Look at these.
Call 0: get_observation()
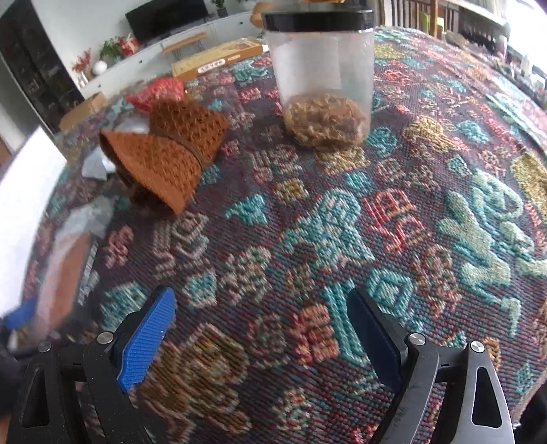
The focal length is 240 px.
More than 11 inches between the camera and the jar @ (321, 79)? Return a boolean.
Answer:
False
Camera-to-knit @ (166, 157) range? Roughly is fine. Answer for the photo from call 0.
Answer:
6 inches.
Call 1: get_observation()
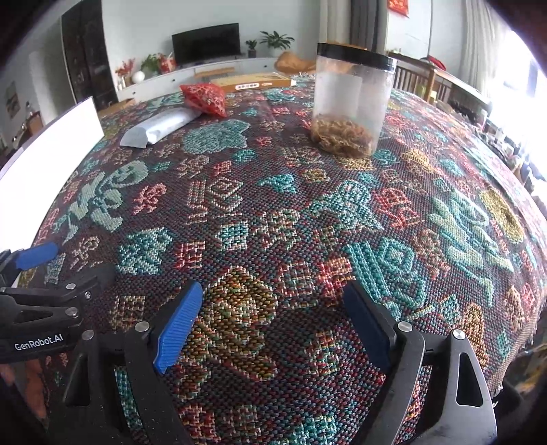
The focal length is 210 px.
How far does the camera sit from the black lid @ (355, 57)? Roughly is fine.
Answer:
5 inches.
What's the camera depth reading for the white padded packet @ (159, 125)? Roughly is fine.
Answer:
10 inches.
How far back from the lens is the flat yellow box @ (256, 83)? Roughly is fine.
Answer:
16 inches.
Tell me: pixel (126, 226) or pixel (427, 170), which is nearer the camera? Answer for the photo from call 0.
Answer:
Pixel (427, 170).
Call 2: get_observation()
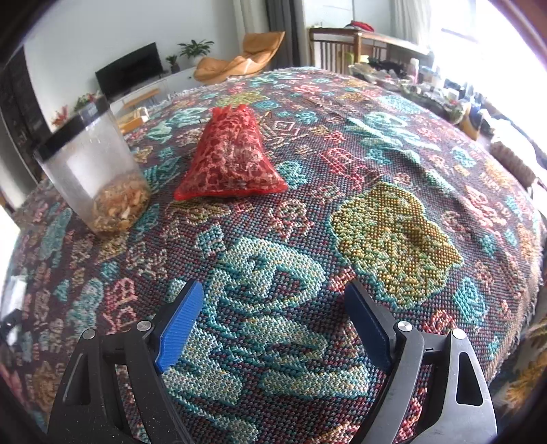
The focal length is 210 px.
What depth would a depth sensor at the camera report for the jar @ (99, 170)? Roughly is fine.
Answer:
5 inches.
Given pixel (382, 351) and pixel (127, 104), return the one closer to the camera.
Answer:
Pixel (382, 351).
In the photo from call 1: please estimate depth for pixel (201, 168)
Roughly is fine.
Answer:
8 inches.
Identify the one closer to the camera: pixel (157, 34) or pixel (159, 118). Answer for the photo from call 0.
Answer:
Pixel (159, 118).
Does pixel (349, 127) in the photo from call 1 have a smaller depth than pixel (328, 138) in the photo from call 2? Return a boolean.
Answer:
True
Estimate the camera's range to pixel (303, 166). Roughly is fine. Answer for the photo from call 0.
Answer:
8 inches.
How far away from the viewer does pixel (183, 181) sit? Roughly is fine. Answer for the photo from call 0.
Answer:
7 inches.
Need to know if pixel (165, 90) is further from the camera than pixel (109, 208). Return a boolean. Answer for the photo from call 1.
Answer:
True
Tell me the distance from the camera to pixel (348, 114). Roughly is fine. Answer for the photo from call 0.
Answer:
7 inches.
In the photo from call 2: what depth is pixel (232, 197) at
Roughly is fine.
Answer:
7 inches.
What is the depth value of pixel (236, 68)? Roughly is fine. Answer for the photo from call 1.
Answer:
82 inches.
